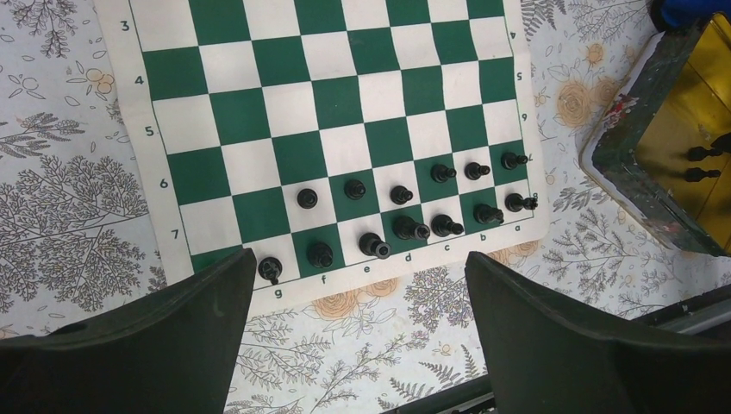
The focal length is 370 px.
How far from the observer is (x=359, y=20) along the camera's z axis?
29.3 cm

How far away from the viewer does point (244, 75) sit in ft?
0.89

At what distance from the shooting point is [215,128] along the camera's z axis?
268mm

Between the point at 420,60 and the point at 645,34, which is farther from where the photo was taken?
the point at 645,34

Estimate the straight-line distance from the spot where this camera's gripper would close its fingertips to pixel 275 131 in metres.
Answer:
0.17

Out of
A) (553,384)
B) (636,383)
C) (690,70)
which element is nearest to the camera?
(636,383)

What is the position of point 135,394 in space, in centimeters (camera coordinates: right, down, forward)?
(-4.5, 3.6, 7.2)

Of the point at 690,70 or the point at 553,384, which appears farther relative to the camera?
the point at 690,70

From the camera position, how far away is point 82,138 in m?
0.25

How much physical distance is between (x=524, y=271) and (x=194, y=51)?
1.100 ft

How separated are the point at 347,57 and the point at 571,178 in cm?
24.3

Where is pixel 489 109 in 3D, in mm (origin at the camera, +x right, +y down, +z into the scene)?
(109, -90, 330)

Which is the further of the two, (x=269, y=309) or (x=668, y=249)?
(x=668, y=249)

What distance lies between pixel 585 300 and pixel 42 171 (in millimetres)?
473

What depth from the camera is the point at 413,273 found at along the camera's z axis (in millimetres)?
320

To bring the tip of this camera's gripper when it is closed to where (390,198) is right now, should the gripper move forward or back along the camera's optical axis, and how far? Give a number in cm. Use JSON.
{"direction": "forward", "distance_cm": 16.0}

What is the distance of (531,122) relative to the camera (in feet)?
1.13

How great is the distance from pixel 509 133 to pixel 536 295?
0.895ft

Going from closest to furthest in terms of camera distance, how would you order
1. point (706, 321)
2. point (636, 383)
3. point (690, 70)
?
1. point (636, 383)
2. point (690, 70)
3. point (706, 321)

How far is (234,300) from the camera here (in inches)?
4.91

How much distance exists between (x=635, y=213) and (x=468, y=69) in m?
0.23

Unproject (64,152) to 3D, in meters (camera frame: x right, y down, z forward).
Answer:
(-0.202, -0.039, 0.245)

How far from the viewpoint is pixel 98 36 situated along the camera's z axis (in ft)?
0.81

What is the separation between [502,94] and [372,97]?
12.3 centimetres

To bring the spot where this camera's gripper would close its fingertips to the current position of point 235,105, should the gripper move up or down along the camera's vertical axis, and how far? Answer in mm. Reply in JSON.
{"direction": "up", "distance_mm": 96}

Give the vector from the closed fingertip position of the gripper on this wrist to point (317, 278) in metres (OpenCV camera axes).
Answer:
(-0.037, 0.035, 0.147)

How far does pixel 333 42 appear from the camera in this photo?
0.29m
